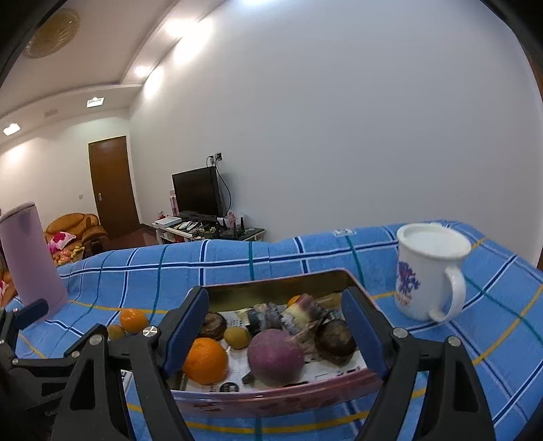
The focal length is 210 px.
Say the depth of the white mug @ <430, 274>. Roughly is fine. Write numbers in words.
=> seventeen centimetres
From the camera, how far is the spot at pixel <195, 77>? Roughly is fine. Write numbers in words.
=> one hundred sixty-two centimetres
Tell me how far into the scene the spot at pixel <370, 159> sits, measured from the camera. Roughly is fine. Write numbers in words.
=> one hundred centimetres
